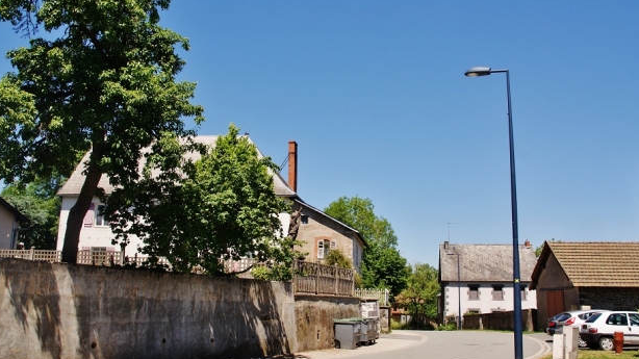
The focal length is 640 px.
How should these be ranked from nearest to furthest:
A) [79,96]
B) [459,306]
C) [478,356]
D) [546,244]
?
[79,96] < [478,356] < [546,244] < [459,306]

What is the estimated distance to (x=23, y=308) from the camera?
1329 centimetres

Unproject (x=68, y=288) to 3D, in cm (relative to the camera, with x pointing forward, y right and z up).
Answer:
(1434, -567, -247)

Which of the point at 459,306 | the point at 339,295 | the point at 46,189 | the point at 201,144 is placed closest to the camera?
the point at 201,144

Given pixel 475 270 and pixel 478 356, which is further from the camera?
pixel 475 270

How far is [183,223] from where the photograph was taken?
16900 millimetres

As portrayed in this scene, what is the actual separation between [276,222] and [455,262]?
51.4m

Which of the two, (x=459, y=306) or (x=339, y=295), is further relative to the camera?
(x=459, y=306)

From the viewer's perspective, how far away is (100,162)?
48.9ft

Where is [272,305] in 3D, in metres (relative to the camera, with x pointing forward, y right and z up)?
(22.03, -1.64, -4.35)

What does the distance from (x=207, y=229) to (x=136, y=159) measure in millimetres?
2745

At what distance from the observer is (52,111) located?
14706 mm

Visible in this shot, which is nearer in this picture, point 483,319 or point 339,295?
point 339,295

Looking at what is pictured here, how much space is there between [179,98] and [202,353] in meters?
7.46

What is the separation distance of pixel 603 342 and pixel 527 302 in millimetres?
45435

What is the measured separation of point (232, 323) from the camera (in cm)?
1975

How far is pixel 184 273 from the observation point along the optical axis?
18.0 meters

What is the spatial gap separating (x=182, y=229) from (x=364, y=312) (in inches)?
745

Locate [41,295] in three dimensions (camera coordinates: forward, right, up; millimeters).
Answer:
(13715, -6007, -2493)

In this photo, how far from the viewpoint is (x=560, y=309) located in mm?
37881

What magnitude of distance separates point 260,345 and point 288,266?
9.08 feet

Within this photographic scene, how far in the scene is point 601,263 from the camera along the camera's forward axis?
34930mm

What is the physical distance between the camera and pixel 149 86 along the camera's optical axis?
14940mm
